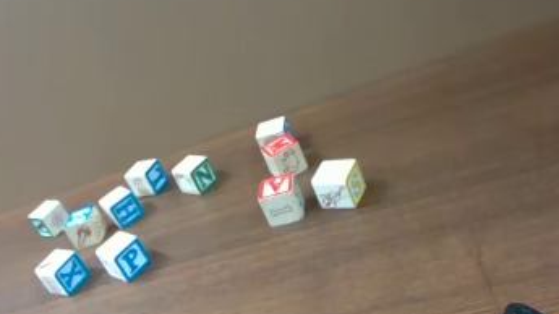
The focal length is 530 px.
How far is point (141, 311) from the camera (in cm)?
41.6
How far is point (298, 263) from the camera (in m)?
0.39
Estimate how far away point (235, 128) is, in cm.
64.6
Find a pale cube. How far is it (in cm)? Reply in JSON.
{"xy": [282, 199], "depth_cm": 42.9}
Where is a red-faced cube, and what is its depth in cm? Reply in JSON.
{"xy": [282, 152], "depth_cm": 49.0}
